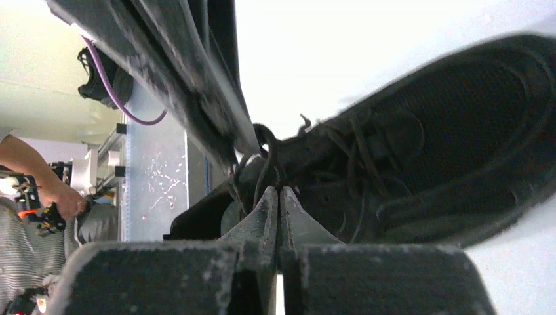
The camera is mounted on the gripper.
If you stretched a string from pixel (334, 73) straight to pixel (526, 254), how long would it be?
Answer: They're about 192 millimetres apart.
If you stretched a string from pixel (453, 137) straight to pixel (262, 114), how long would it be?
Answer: They're about 238 millimetres apart.
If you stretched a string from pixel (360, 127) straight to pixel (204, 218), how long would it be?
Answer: They're about 164 millimetres apart.
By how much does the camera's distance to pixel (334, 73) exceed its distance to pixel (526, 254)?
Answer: Around 109 millimetres, I think.
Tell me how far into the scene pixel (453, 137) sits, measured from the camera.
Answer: Roughly 125 millimetres.
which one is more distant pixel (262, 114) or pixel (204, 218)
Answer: Pixel (262, 114) is farther.
